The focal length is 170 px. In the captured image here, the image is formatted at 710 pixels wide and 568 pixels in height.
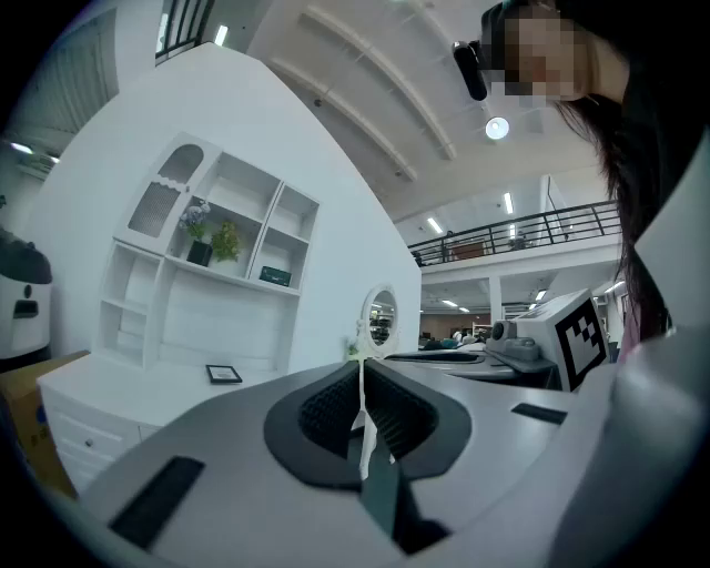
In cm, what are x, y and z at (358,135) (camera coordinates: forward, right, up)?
(419.2, 5.5, 444.8)

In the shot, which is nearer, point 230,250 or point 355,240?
point 230,250

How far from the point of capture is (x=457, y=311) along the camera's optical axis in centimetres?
635.2

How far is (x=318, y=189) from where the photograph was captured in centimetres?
136.1

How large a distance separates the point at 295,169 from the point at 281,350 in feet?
4.58

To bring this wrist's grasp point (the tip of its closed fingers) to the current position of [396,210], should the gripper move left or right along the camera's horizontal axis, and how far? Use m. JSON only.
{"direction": "right", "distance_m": 1.536}

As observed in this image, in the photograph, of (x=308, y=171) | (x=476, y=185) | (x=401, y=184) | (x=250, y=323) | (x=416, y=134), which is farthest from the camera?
(x=401, y=184)

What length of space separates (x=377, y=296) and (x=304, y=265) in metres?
0.95

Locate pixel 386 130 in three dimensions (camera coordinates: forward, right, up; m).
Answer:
(4.026, 0.892, 4.565)

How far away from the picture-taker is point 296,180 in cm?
121.5

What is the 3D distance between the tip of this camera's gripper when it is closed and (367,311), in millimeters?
1451

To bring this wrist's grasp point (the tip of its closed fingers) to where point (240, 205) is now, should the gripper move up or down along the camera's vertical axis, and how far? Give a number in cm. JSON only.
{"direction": "up", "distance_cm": 54.3}

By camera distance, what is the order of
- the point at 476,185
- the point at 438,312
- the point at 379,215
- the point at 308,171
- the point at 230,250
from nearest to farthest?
1. the point at 230,250
2. the point at 308,171
3. the point at 379,215
4. the point at 476,185
5. the point at 438,312

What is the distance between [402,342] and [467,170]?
19.552ft

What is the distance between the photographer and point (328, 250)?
1.37 m

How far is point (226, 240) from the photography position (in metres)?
0.76

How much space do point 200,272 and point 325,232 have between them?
95.0 centimetres

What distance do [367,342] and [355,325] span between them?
0.648 ft

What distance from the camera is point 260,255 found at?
986mm

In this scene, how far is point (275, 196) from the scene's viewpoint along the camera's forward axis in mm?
853

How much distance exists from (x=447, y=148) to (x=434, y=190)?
4.936ft

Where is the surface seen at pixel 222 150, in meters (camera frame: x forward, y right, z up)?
(0.628, -0.738, 0.718)

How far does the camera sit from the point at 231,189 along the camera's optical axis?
864 millimetres

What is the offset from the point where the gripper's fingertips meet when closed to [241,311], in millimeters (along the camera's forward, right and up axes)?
(766, -697, -127)

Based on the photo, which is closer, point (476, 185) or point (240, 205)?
point (240, 205)

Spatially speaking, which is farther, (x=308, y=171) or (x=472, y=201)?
(x=472, y=201)

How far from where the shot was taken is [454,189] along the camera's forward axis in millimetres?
4830
